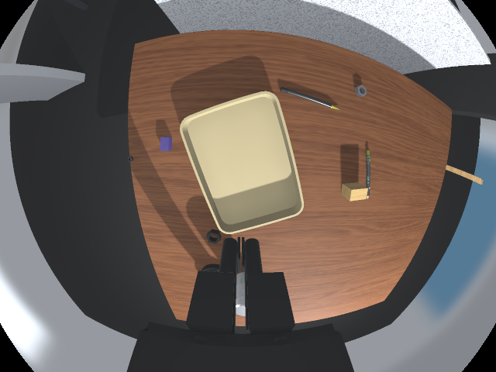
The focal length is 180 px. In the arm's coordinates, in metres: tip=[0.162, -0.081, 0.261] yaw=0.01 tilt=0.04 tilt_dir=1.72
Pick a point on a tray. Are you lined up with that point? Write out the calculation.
Tray: at (244, 162)
Where the gripper would land: (243, 167)
Gap right in the picture ≈ 0.003 m
Gap up in the picture ≈ 0.010 m
Picture right, in the arm's axes = (cos(yaw), sin(yaw)) = (cos(0.01), sin(0.01)) = (1.000, 0.010)
Picture up, in the arm's axes = (-sin(yaw), cos(yaw)) = (-0.010, 1.000)
Move = gap right × picture right + gap up × picture up = 0.003 × (1.000, 0.010) + 0.010 × (-0.010, 1.000) = (0.003, 0.010) m
Goal = tip + move = (0.162, -0.081) + (0.003, 0.010) = (0.165, -0.071) m
Distance to move = √(0.003² + 0.010²) = 0.010 m
Lined up (within 0.02 m)? 0.010 < 0.02, so yes
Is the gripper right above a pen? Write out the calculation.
Pen: at (308, 98)
Where the gripper would land: (243, 167)
Gap right in the picture ≈ 0.133 m
Gap up in the picture ≈ 0.157 m
Picture right, in the arm's axes = (cos(yaw), sin(yaw)) = (cos(0.01), sin(0.01)) = (1.000, 0.010)
Picture up, in the arm's axes = (-sin(yaw), cos(yaw)) = (-0.010, 1.000)
Move = gap right × picture right + gap up × picture up = 0.133 × (1.000, 0.010) + 0.157 × (-0.010, 1.000) = (0.131, 0.158) m
Goal = tip + move = (0.162, -0.081) + (0.131, 0.158) = (0.293, 0.077) m
Distance to move = √(0.131² + 0.158²) = 0.205 m
Lined up (within 0.02 m)? 0.205 ≥ 0.02, so no
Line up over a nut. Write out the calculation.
Nut: at (212, 239)
Where the gripper would land: (243, 167)
Gap right in the picture ≈ -0.075 m
Gap up in the picture ≈ -0.186 m
Picture right, in the arm's axes = (cos(yaw), sin(yaw)) = (cos(0.01), sin(0.01)) = (1.000, 0.010)
Picture up, in the arm's axes = (-sin(yaw), cos(yaw)) = (-0.010, 1.000)
Move = gap right × picture right + gap up × picture up = -0.075 × (1.000, 0.010) + (-0.186) × (-0.010, 1.000) = (-0.073, -0.187) m
Goal = tip + move = (0.162, -0.081) + (-0.073, -0.187) = (0.089, -0.268) m
Distance to move = √((-0.073)² + (-0.187)²) = 0.201 m
Lined up to begin with (within 0.02 m)? 0.201 ≥ 0.02, so no
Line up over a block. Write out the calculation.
Block: at (166, 143)
Where the gripper would land: (243, 167)
Gap right in the picture ≈ -0.165 m
Gap up in the picture ≈ 0.054 m
Picture right, in the arm's axes = (cos(yaw), sin(yaw)) = (cos(0.01), sin(0.01)) = (1.000, 0.010)
Picture up, in the arm's axes = (-sin(yaw), cos(yaw)) = (-0.010, 1.000)
Move = gap right × picture right + gap up × picture up = -0.165 × (1.000, 0.010) + 0.054 × (-0.010, 1.000) = (-0.166, 0.052) m
Goal = tip + move = (0.162, -0.081) + (-0.166, 0.052) = (-0.004, -0.029) m
Distance to move = √((-0.166)² + 0.052²) = 0.174 m
Lined up to begin with (within 0.02 m)? 0.174 ≥ 0.02, so no
